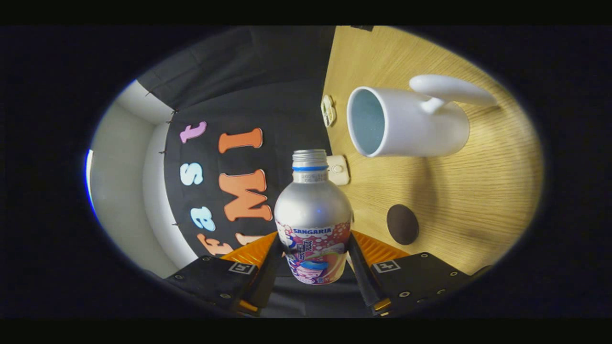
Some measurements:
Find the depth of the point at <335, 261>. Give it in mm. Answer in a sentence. The camera is separated from the point at <335, 261> by 109 mm.
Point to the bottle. <312, 209>
